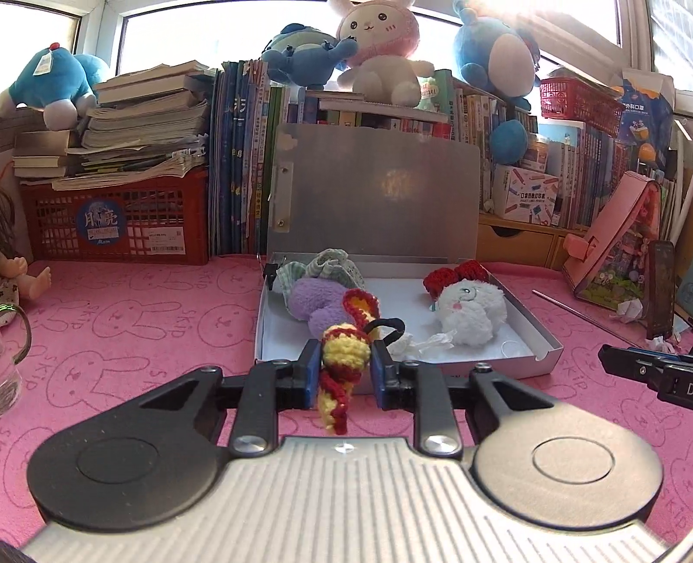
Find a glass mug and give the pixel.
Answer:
(11,360)

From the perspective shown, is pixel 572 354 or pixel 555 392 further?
pixel 572 354

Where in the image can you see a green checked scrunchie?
[329, 266]

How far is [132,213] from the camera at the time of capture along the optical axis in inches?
15.79

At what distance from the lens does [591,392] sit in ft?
0.842

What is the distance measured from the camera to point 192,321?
31.6cm

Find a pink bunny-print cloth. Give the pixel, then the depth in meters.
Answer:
[130,321], 0.297 meters

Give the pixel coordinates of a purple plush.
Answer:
(314,302)

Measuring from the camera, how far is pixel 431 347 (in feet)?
0.911

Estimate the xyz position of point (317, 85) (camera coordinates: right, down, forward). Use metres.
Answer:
(-0.047, -0.297, 0.455)

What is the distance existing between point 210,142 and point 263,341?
28.3 centimetres

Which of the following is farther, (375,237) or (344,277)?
(375,237)

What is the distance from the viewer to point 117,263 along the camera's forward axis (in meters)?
0.415

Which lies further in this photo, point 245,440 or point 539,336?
point 539,336

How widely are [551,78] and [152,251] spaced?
835 millimetres

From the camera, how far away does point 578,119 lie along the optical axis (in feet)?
1.615

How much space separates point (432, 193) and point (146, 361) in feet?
1.410

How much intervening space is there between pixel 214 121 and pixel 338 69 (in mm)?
270

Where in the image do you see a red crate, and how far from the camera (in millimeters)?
(117, 220), 404 millimeters

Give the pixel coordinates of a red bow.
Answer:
(440,281)

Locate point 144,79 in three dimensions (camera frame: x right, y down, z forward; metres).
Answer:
(-0.277, -0.264, 0.320)

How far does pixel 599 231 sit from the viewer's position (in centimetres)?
44.7

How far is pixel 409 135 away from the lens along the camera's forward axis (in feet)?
1.479
